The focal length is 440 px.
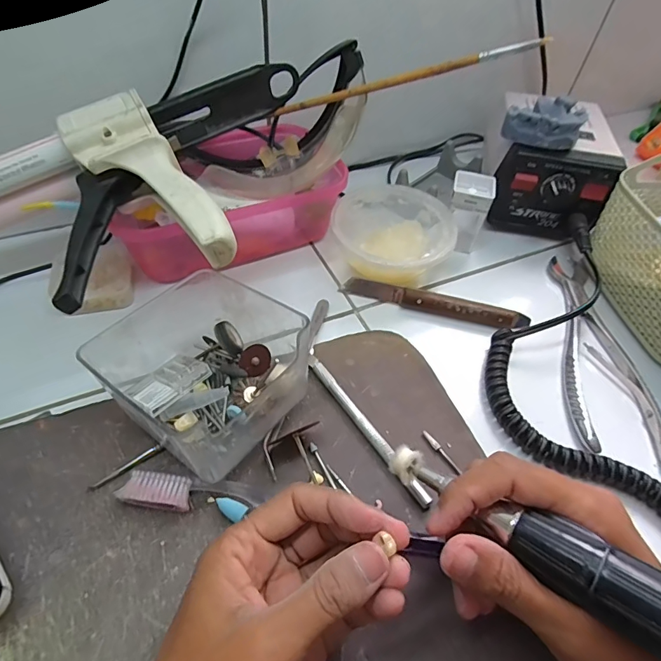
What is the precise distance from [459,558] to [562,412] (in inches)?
6.85

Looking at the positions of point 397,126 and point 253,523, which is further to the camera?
point 397,126

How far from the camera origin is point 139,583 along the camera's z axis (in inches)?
8.81

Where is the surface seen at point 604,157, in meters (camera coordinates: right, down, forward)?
(0.232, -0.147, 0.372)

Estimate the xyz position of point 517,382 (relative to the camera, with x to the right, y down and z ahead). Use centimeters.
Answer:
(15.1, 4.2, 35.5)

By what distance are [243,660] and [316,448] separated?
0.131 meters

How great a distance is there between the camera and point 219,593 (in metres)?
0.179

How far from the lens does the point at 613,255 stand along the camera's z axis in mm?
361

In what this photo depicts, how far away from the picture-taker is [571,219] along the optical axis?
16.02 inches

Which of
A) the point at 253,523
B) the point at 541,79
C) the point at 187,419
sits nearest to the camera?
the point at 253,523

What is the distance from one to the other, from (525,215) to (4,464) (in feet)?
1.472

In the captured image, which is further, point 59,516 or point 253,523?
point 59,516

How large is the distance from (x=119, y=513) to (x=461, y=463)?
0.203 meters

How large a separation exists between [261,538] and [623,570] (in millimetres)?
145

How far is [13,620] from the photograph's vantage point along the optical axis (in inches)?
8.27

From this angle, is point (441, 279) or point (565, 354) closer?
point (565, 354)

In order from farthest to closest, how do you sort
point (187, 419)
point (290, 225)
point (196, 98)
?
point (290, 225) → point (196, 98) → point (187, 419)

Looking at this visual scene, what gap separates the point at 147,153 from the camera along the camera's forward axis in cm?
28.3

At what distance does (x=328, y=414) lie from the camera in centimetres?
29.2

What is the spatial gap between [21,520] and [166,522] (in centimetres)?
7.7

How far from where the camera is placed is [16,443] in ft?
0.865

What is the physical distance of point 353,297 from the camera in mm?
365

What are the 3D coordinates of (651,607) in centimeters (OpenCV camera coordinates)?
(11.2, 9.7, 15.4)
